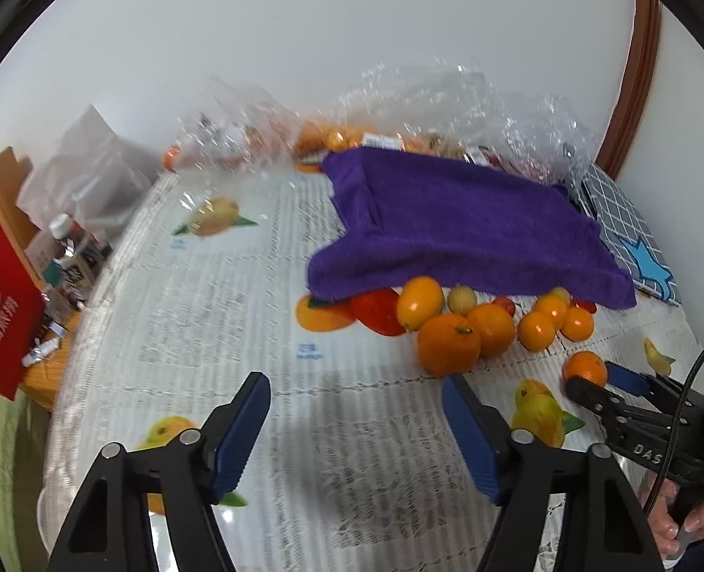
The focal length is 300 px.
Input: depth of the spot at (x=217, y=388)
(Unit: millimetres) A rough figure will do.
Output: approximately 165mm
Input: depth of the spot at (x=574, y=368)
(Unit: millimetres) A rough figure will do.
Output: approximately 179mm
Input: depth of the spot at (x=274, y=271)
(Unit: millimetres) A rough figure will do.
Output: approximately 237mm
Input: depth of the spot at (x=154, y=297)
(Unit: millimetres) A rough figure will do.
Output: approximately 205mm
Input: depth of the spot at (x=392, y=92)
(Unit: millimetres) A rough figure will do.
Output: approximately 402mm
